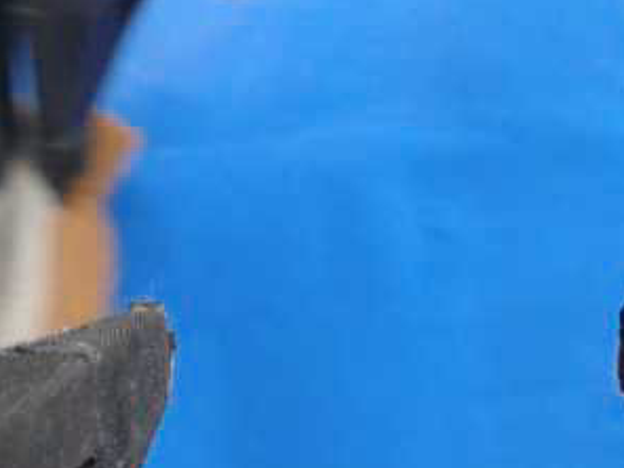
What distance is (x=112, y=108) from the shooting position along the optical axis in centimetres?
48.3

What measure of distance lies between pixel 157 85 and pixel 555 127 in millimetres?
143

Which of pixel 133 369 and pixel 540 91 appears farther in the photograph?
pixel 540 91

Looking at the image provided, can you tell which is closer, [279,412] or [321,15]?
[279,412]

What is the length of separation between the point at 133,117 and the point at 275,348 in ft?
0.37

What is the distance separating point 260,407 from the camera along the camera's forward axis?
40.7 cm

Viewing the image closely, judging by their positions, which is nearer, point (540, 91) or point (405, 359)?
point (405, 359)

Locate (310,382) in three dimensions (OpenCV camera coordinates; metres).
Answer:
(0.000, 0.045, 0.409)

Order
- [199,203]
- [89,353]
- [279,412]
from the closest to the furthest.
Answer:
[89,353], [279,412], [199,203]

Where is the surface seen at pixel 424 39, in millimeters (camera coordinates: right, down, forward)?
(40, -69, 478)

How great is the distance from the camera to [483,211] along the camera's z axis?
43.4 centimetres

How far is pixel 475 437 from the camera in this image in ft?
1.28

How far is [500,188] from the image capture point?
17.23 inches

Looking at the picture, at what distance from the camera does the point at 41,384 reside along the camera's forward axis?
0.13 m

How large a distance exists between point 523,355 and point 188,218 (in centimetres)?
12.3

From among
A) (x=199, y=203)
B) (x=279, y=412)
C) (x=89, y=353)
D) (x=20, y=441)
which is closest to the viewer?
(x=20, y=441)

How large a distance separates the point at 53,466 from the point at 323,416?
27.7cm

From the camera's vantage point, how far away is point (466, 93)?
461 millimetres

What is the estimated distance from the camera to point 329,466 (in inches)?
15.45

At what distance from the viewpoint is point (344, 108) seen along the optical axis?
18.36 inches

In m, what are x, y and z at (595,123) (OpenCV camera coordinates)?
(0.095, -0.037, 0.446)

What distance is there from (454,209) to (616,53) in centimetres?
8.3
